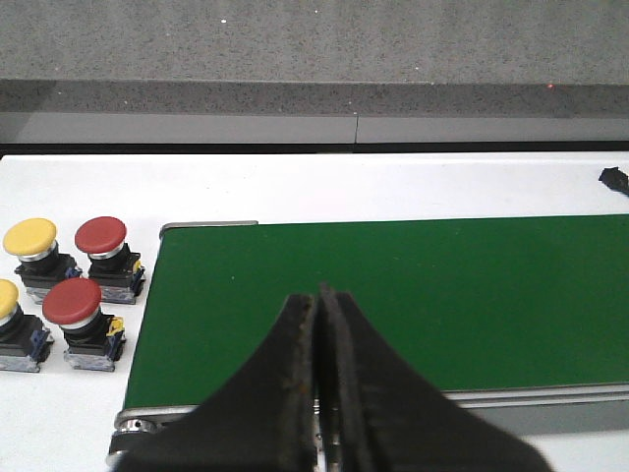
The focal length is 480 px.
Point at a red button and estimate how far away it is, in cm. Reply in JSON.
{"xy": [101, 235], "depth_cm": 37.7}
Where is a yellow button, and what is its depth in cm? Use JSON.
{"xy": [31, 236], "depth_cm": 37.4}
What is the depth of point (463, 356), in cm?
31.7
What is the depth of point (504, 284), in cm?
35.9
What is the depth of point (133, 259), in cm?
40.6
